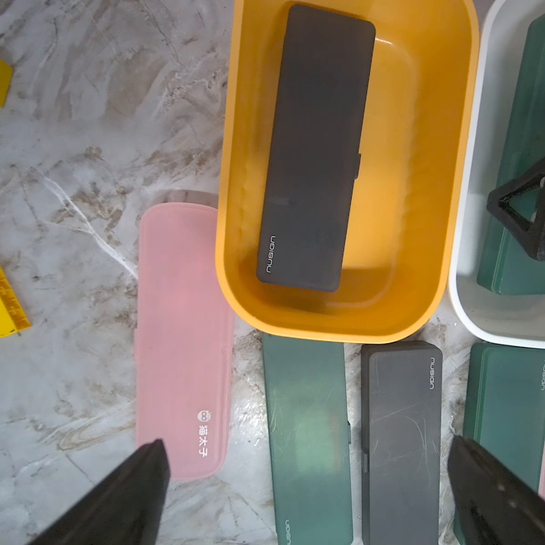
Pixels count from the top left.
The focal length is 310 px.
Is the pink pencil case located at (184, 332) lost if only the left half of the frame is kept? Answer in JSON.
Answer: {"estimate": "no"}
Which direction of camera yaw, right or left, would bring the pink pencil case located at (184, 332) closer to the middle of the image? Answer in JSON.
Answer: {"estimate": "left"}
